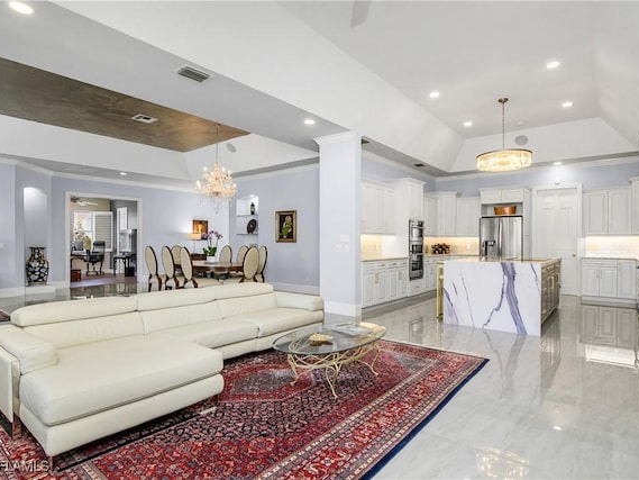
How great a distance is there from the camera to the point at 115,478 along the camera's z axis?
2.00m

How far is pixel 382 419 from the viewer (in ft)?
8.52

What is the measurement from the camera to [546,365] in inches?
145

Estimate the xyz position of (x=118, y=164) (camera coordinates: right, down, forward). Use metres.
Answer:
(-4.87, -1.83, 9.27)

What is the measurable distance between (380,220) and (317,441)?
18.5 feet

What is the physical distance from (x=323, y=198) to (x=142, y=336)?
406cm

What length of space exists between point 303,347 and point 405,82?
15.1 ft

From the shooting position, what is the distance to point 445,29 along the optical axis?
4.43 metres

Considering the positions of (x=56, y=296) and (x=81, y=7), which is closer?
(x=81, y=7)

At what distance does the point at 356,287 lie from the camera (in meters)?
6.28

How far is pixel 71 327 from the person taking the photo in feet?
9.98

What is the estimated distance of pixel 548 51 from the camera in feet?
15.7

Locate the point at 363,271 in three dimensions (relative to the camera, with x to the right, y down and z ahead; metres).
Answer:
(0.77, 0.55, 6.57)

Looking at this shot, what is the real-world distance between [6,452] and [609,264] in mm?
9279

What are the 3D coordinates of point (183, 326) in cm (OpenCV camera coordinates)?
(-131, 84, 367)

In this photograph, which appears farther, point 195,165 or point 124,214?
point 124,214

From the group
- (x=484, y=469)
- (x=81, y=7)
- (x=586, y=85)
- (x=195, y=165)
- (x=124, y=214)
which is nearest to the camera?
(x=484, y=469)

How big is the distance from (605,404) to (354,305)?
149 inches

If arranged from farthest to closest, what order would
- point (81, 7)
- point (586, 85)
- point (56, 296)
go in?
point (56, 296), point (586, 85), point (81, 7)

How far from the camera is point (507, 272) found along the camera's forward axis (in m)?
5.18

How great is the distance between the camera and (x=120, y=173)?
9715 millimetres

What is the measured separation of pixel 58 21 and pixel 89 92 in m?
3.11
